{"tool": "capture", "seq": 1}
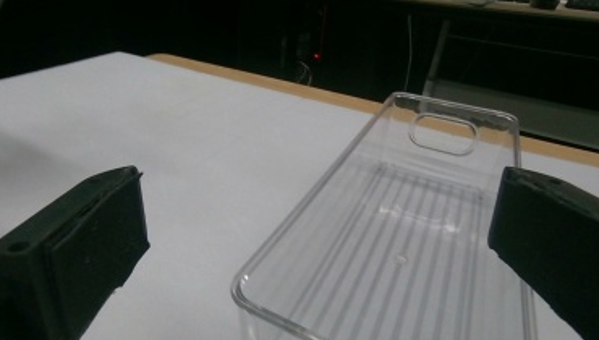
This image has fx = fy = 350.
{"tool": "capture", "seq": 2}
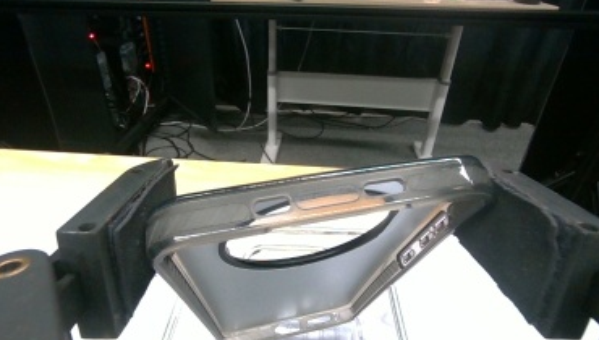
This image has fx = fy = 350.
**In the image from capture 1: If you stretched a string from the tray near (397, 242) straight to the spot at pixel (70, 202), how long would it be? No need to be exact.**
235 millimeters

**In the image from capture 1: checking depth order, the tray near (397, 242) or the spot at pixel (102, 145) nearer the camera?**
The tray near (397, 242)

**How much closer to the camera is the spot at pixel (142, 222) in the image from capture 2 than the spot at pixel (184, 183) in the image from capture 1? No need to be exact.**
232 millimeters

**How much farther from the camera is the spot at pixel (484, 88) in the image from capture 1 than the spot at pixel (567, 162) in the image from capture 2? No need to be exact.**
473 millimeters

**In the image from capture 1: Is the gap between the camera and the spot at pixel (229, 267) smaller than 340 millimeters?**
Yep

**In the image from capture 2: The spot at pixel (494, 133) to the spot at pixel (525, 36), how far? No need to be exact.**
526 millimeters

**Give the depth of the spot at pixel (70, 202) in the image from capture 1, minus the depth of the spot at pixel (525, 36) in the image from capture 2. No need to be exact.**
-1749 millimeters

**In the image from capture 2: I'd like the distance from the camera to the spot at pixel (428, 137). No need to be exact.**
1677 millimeters

